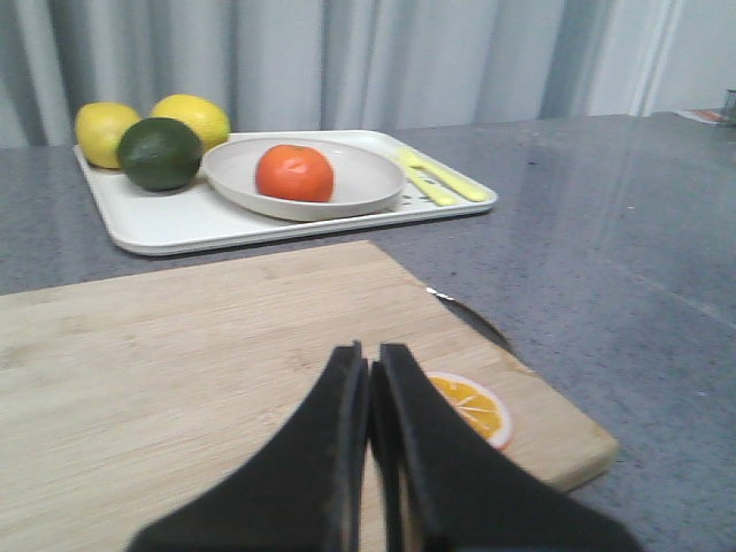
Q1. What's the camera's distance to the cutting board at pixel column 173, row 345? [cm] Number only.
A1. 31.0

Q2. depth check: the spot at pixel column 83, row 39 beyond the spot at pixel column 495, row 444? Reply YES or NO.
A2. YES

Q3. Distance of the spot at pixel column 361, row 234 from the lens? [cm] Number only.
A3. 50.2

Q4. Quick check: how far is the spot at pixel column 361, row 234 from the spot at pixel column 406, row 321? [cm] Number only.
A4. 16.1

